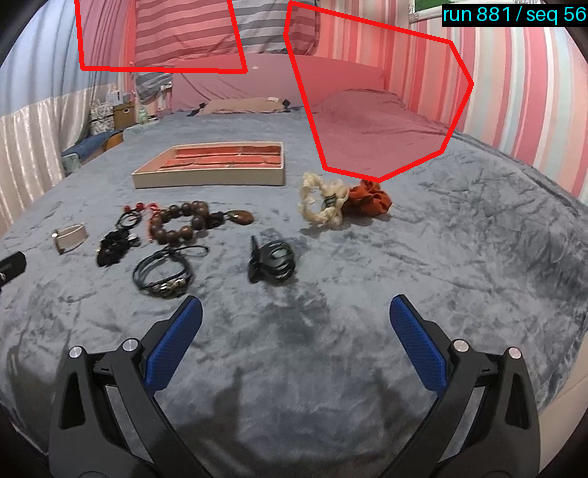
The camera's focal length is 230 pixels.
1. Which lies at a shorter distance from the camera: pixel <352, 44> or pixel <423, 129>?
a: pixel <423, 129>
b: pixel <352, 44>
a: pixel <423, 129>
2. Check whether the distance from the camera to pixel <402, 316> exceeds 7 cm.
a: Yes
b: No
a: Yes
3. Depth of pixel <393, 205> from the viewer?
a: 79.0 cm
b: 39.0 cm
b: 39.0 cm
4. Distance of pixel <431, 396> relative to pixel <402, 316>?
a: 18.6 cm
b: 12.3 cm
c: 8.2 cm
b: 12.3 cm
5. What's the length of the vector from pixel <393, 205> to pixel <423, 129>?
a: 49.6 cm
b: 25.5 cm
a: 49.6 cm
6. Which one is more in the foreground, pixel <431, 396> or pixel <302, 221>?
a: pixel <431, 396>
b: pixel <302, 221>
a: pixel <431, 396>
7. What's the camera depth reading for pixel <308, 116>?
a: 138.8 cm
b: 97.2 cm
a: 138.8 cm
